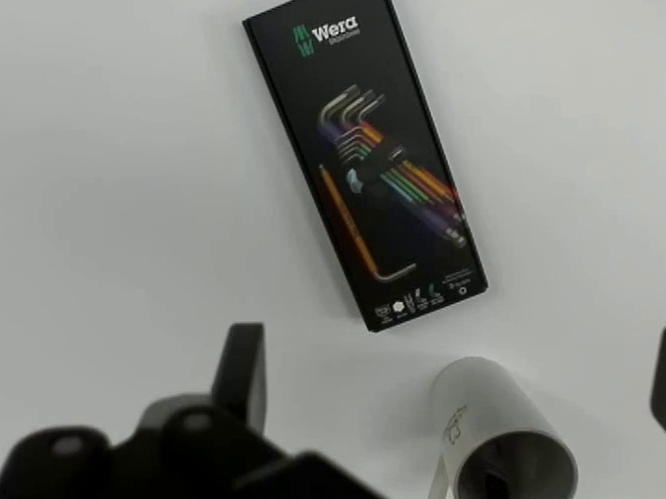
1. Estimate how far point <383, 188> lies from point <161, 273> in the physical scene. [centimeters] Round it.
18 cm or so.
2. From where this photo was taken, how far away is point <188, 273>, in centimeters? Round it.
Close to 56 cm.
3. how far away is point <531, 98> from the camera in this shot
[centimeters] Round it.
Depth: 54 cm.
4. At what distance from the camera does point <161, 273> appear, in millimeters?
About 559 mm.
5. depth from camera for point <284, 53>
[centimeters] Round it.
That's 49 cm.
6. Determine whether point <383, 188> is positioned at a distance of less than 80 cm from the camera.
yes
